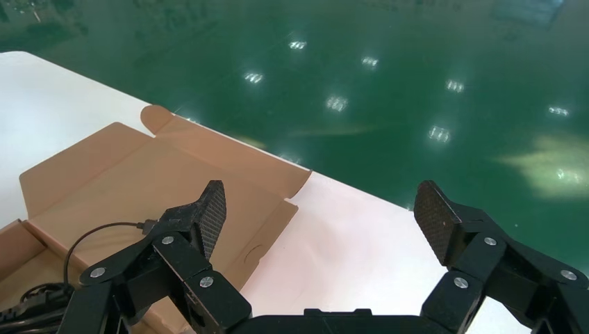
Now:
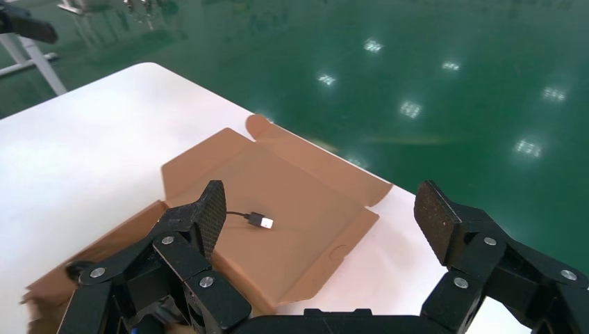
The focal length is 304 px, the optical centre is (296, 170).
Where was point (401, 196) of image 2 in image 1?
[321, 182]
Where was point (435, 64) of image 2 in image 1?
[354, 59]
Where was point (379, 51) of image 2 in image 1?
[303, 48]
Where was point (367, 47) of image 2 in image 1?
[291, 45]
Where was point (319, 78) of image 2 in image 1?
[243, 75]
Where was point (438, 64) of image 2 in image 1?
[357, 59]
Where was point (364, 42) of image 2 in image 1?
[286, 38]
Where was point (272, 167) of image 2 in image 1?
[176, 164]
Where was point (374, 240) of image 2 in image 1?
[297, 235]
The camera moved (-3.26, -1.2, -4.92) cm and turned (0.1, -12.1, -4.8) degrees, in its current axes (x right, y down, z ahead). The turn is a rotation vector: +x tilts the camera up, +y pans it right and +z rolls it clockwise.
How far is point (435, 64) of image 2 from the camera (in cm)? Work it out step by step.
In image 1: (354, 59)
Lens distortion: small
Corrected for the turn = (354, 59) rotated by (-0.1, 12.1, 4.8) degrees = (434, 60)
Parallax in y = 60 − 64 = -4 px, too small to triangulate
Depth by eye ≈ 205.9 cm
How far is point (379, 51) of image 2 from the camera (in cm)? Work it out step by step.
In image 1: (303, 48)
Lens distortion: small
Corrected for the turn = (303, 48) rotated by (-0.1, 12.1, 4.8) degrees = (379, 49)
Parallax in y = 49 − 51 = -2 px, too small to triangulate
Depth by eye ≈ 227.4 cm
